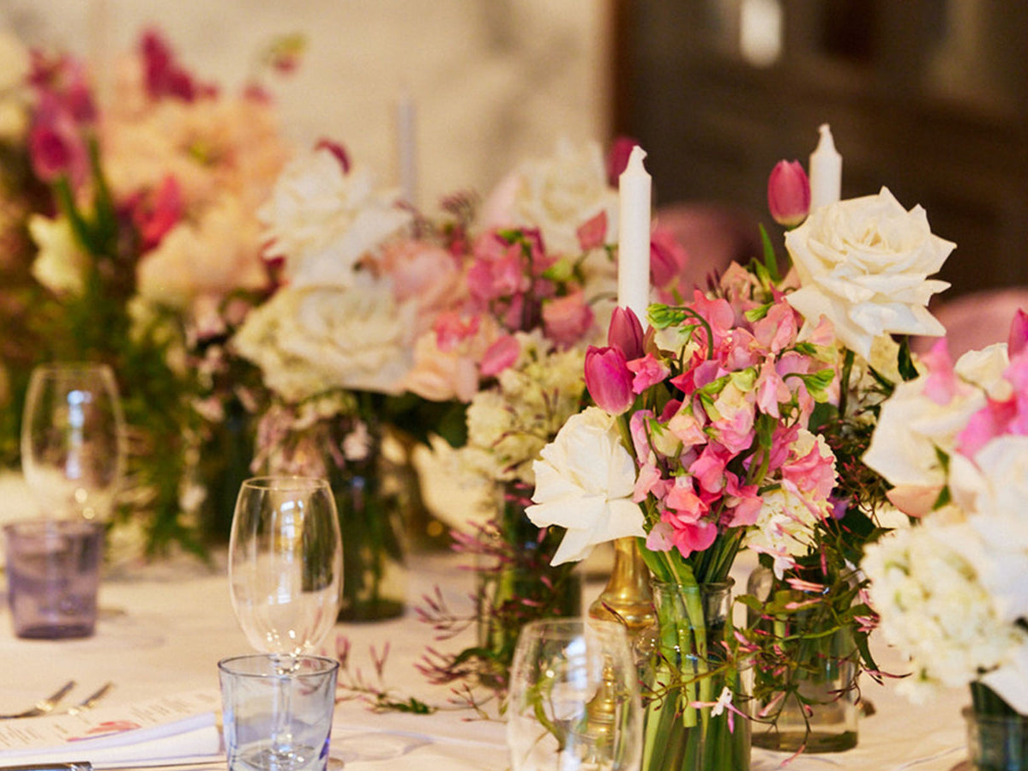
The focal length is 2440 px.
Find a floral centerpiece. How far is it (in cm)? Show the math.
Position in the image: (805, 548)
Edge pixels: (800, 749), (867, 198)
Apparent span = sqrt((867 - 800)^2 + (749 - 198)^2) = 555 px
Real span: about 35.9 cm
Depth = focal length * real span / apparent span = 2440 * 35.9 / 555 = 157.8 cm
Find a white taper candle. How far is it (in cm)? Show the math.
Position in the image: (634, 236)
Edge pixels: (634, 148), (640, 323)
Apparent span = sqrt((640 - 634)^2 + (323 - 148)^2) = 175 px
Real span: about 11.7 cm
Depth = focal length * real span / apparent span = 2440 * 11.7 / 175 = 163.1 cm
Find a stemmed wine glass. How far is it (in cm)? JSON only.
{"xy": [285, 597], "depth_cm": 166.8}
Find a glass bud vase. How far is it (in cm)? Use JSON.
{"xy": [694, 707], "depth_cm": 154.8}
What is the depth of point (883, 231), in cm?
156.3
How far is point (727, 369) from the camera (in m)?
1.511
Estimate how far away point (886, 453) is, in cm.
138.8
